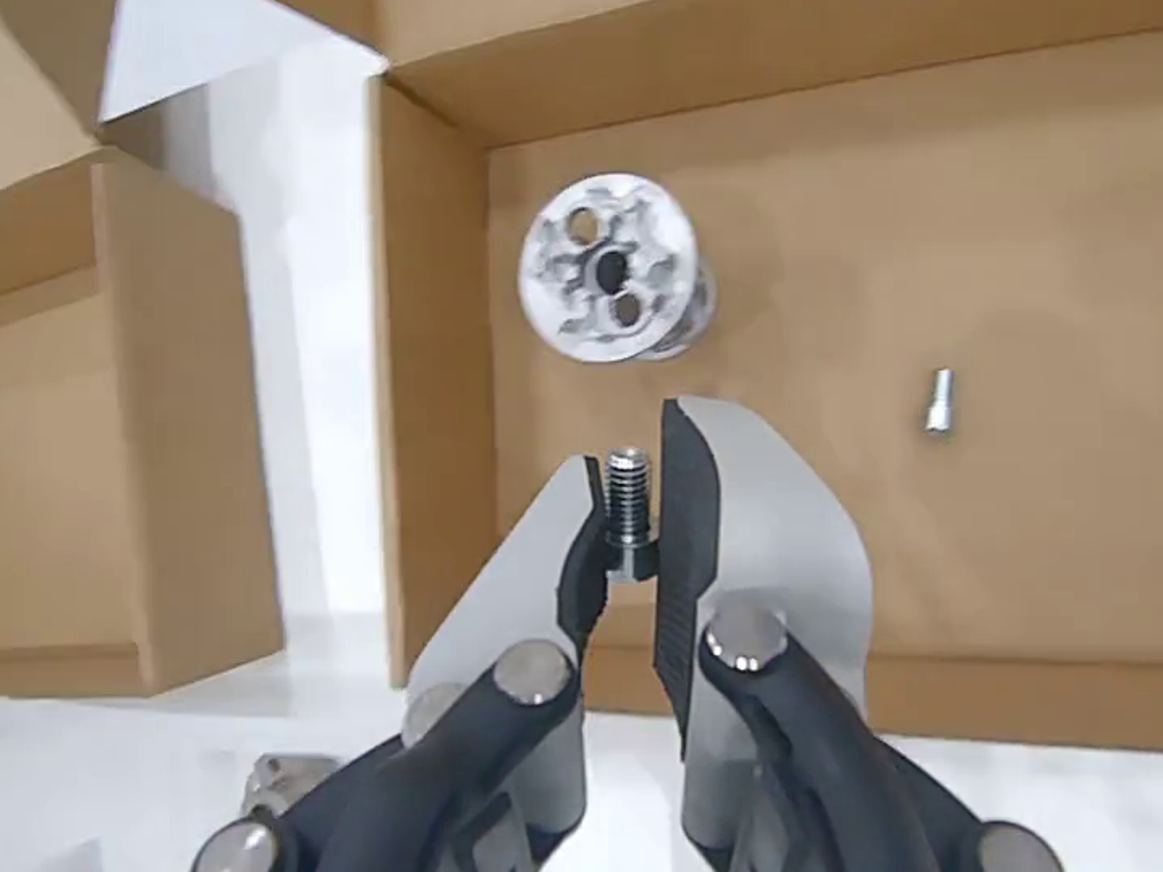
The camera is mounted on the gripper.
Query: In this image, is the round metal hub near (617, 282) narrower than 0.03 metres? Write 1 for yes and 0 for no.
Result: 0
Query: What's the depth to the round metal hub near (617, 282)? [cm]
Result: 24.3 centimetres, roughly.
